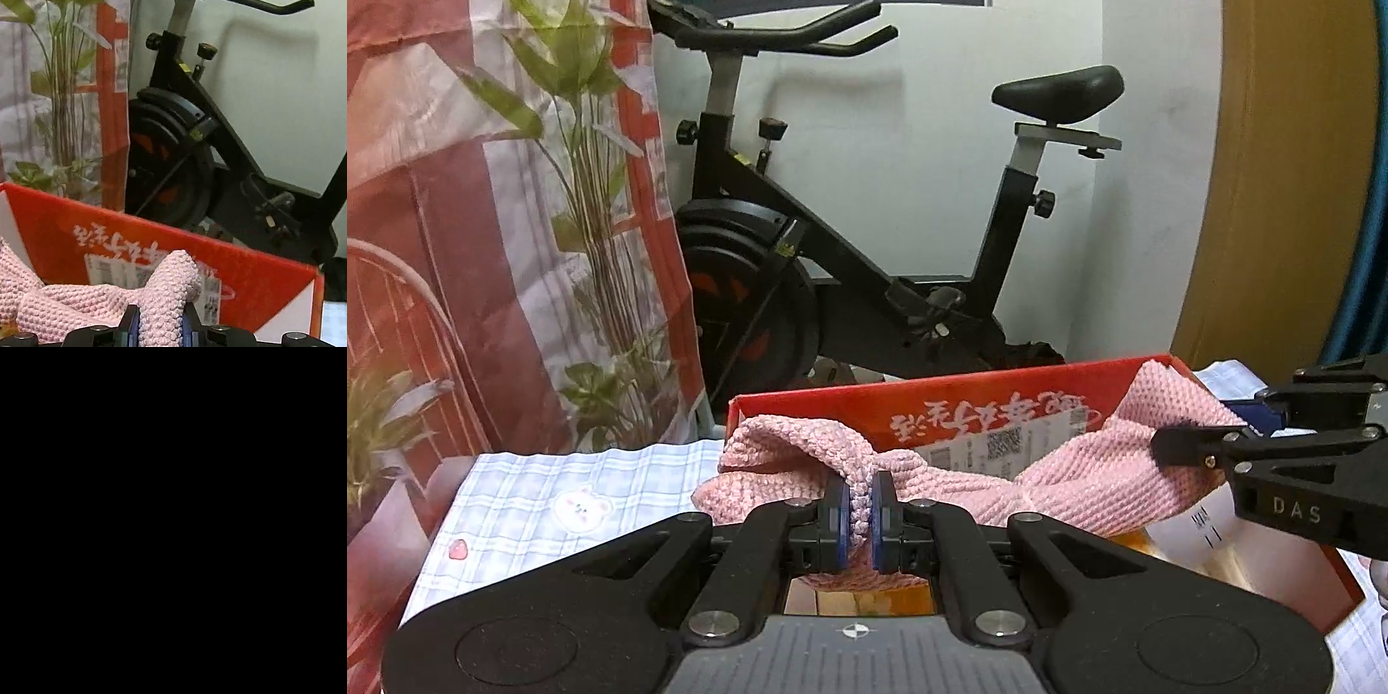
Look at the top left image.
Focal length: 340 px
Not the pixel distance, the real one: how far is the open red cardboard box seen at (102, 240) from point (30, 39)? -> I get 547 mm.
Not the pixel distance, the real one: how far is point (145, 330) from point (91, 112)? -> I get 786 mm.
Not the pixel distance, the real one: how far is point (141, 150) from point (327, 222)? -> I get 582 mm.
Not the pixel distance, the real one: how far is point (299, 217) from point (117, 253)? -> I get 673 mm.
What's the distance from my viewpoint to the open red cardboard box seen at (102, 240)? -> It's 286 mm away.
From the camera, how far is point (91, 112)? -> Point (91, 112) sits about 841 mm away.
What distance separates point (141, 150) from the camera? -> 1071 mm from the camera.
